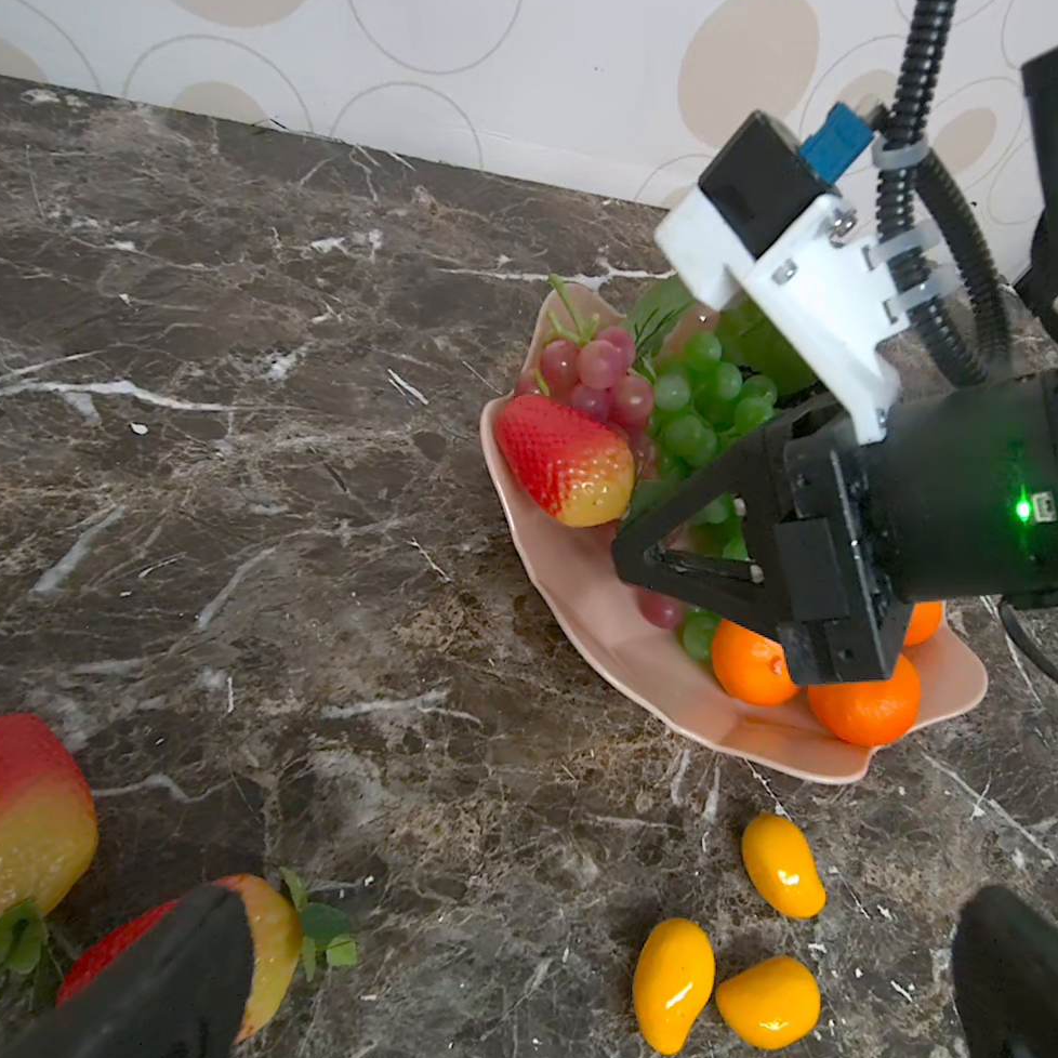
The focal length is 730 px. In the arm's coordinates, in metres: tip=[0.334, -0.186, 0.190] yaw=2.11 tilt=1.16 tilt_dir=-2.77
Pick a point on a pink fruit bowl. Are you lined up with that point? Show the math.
Pink fruit bowl: pixel (577, 573)
Where the gripper would land if lowered vertically: (383, 1051)
Gap right in the image ~ 0.049 m
Gap up in the image ~ 0.155 m
Image right, in the arm's axes = (cos(yaw), sin(yaw)) = (cos(2.11), sin(2.11)) = (-0.513, 0.858)
Image up, in the arm's axes = (-sin(yaw), cos(yaw)) = (-0.858, -0.513)
Move = gap right * image right + gap up * image up = 0.049 * (-0.513, 0.858) + 0.155 * (-0.858, -0.513) = (-0.158, -0.037) m
New position = tip + move = (0.334, -0.186) + (-0.158, -0.037) = (0.176, -0.223) m
Length of the move = sqrt((-0.158)**2 + (-0.037)**2) = 0.162 m
Lined up (within 0.02 m)? 0.162 >= 0.02, so no
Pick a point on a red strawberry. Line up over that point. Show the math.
Red strawberry: pixel (569, 455)
Where the gripper would land if lowered vertically: (383, 1051)
Gap right in the image ~ 0.025 m
Gap up in the image ~ 0.162 m
Image right, in the arm's axes = (cos(yaw), sin(yaw)) = (cos(2.11), sin(2.11)) = (-0.513, 0.858)
Image up, in the arm's axes = (-sin(yaw), cos(yaw)) = (-0.858, -0.513)
Move = gap right * image right + gap up * image up = 0.025 * (-0.513, 0.858) + 0.162 * (-0.858, -0.513) = (-0.152, -0.062) m
New position = tip + move = (0.334, -0.186) + (-0.152, -0.062) = (0.182, -0.248) m
Length of the move = sqrt((-0.152)**2 + (-0.062)**2) = 0.164 m
Lined up before moving (within 0.02 m)? 0.164 >= 0.02, so no
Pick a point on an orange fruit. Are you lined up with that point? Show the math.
Orange fruit: pixel (864, 713)
Where the gripper would land if lowered vertically: (383, 1051)
Gap right in the image ~ 0.158 m
Gap up in the image ~ 0.100 m
Image right, in the arm's axes = (cos(yaw), sin(yaw)) = (cos(2.11), sin(2.11)) = (-0.513, 0.858)
Image up, in the arm's axes = (-sin(yaw), cos(yaw)) = (-0.858, -0.513)
Move = gap right * image right + gap up * image up = 0.158 * (-0.513, 0.858) + 0.100 * (-0.858, -0.513) = (-0.167, 0.084) m
New position = tip + move = (0.334, -0.186) + (-0.167, 0.084) = (0.167, -0.102) m
Length of the move = sqrt((-0.167)**2 + 0.084**2) = 0.187 m
Lined up (within 0.02 m)? 0.187 >= 0.02, so no
